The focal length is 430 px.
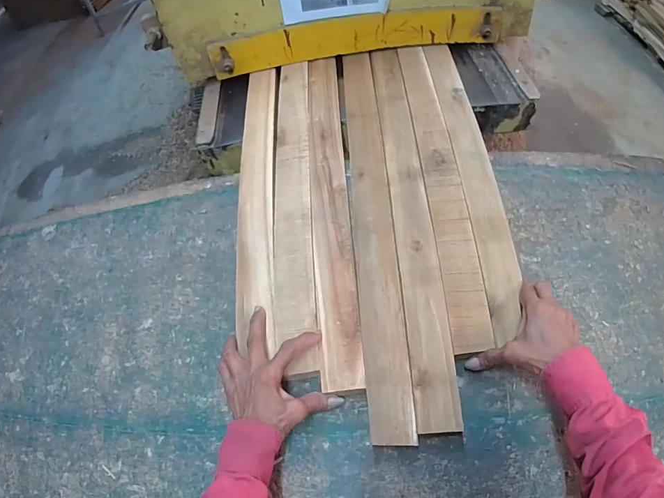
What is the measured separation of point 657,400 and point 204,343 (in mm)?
635

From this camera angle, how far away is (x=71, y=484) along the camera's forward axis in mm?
467

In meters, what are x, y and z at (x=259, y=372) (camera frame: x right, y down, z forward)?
(-0.084, 0.138, 0.467)

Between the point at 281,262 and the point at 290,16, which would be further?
the point at 290,16

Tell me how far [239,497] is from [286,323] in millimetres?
234

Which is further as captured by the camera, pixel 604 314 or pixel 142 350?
pixel 142 350

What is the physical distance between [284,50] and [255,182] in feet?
1.089

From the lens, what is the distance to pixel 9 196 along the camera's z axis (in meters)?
2.263

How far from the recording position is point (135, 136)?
217.5cm

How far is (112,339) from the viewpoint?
581 mm

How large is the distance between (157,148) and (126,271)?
1.601m

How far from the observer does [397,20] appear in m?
0.775

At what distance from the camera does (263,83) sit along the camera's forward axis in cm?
82.0

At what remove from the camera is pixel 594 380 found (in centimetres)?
36.4

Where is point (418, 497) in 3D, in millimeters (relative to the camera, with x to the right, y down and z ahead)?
(95, 285, 425)

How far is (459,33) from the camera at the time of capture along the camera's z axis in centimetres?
80.5

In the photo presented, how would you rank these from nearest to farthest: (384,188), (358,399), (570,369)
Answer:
(570,369) < (358,399) < (384,188)

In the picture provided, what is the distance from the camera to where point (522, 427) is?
1.472 ft

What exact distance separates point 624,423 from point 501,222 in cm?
32.8

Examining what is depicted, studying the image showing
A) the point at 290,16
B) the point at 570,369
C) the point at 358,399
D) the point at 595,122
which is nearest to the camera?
the point at 570,369

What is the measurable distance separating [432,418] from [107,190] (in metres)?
1.984

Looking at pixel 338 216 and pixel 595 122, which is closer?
pixel 338 216

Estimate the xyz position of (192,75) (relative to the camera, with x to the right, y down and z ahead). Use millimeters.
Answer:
(-297, -370, 820)
